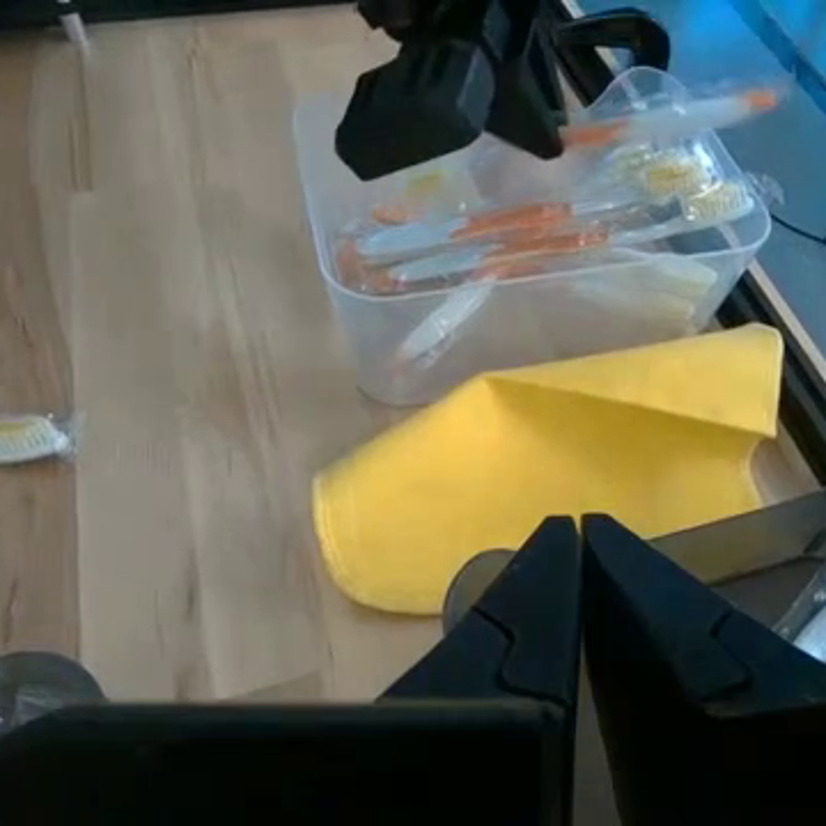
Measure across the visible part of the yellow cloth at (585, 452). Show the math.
True size ≈ 20.3 cm
Edge pixels: (318, 538), (779, 390)
Size in the image = √((779 - 318)² + (538 - 390)²) = 484 px
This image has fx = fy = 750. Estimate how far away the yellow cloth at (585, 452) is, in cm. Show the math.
Depth = focal length · true size / size in the image = 750 · 20.3 / 484 = 31.5 cm
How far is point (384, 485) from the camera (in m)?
0.29
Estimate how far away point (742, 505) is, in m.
0.34
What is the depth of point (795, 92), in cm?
223.5
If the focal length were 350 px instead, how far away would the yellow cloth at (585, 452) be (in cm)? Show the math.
Depth = focal length · true size / size in the image = 350 · 20.3 / 484 = 14.7 cm
